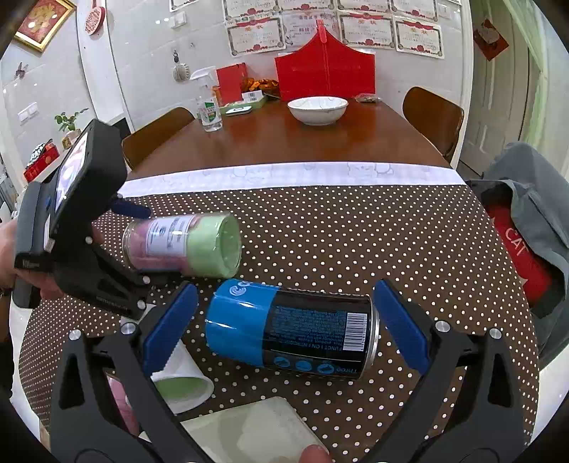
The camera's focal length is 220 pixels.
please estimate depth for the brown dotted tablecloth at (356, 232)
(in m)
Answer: Somewhere near 0.252m.
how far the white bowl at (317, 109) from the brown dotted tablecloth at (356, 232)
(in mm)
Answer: Just about 373mm.
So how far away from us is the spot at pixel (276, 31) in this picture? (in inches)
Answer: 29.8in, roughly.
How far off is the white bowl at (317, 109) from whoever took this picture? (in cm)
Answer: The camera is 49.2cm from the white bowl at (317, 109).
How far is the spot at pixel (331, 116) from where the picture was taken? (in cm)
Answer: Close to 51.3cm.
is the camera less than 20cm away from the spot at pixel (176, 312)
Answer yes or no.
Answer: Yes
